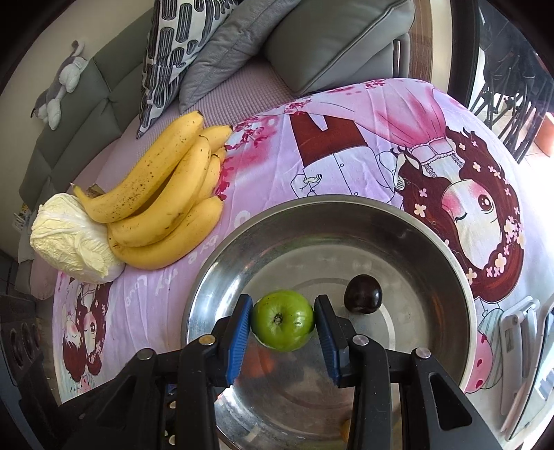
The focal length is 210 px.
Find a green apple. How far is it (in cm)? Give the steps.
Position in the image: (283, 320)
Endpoints: (251, 320), (314, 322)
Size in the image = sqrt((314 - 251)^2 + (322 - 320)^2) = 63 px
Physical size ≈ 3.3 cm
Distance = focal length * physical size / size in the image = 210 * 3.3 / 63 = 11.0 cm
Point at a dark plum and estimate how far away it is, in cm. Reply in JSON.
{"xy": [363, 293], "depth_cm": 14.0}
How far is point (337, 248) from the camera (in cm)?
17.9
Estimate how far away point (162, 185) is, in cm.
20.1
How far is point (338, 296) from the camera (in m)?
0.167
